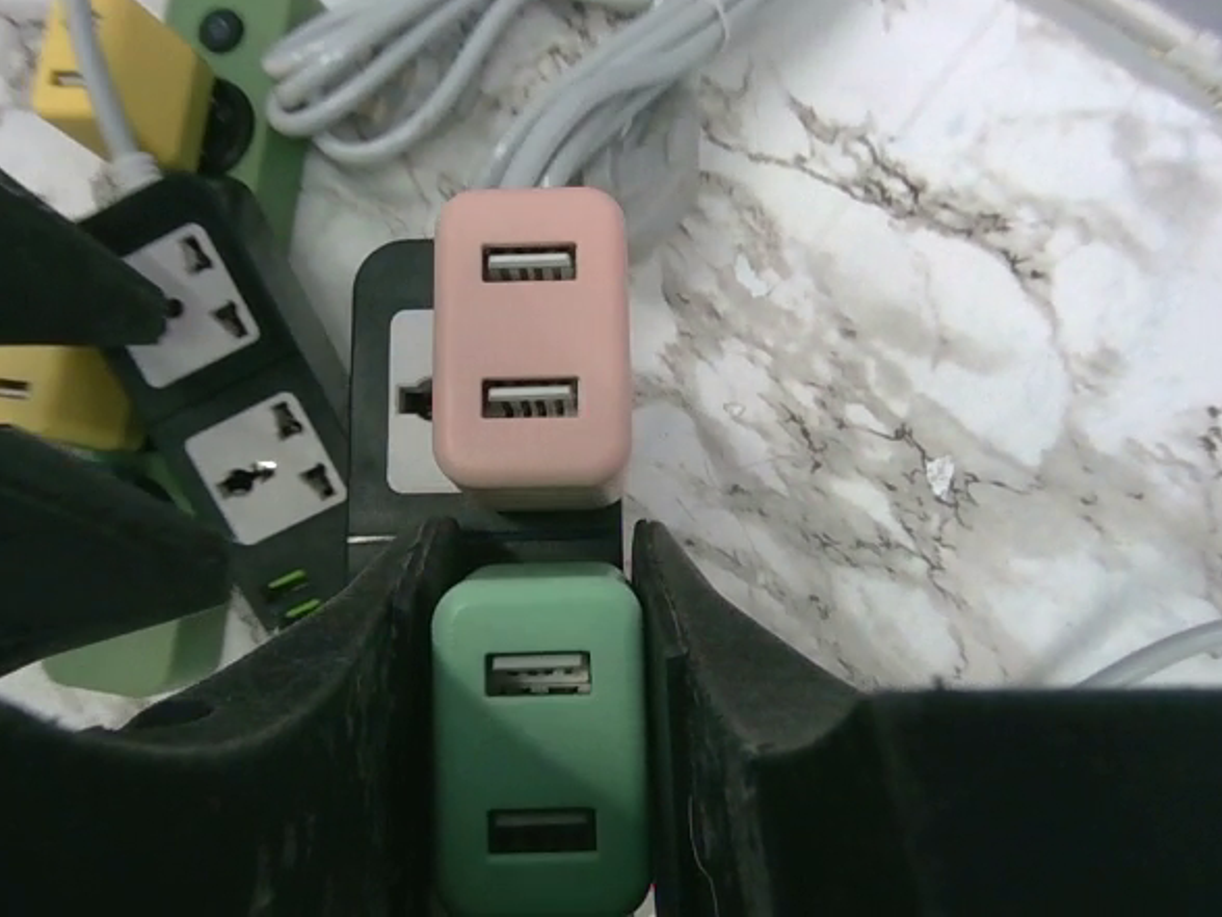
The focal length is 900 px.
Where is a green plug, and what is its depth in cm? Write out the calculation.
Position in the image: (539, 683)
Edge pixels: (436, 743), (646, 738)
Span in pixels = √((646 − 436)² + (743 − 738)²) = 210 px
Real span ≈ 2.5 cm
Distance = focal length × real span ÷ span in pixels = 900 × 2.5 ÷ 210 = 10.7 cm
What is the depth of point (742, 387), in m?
0.292
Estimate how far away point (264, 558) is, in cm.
25.3
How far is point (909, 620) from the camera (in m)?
0.275
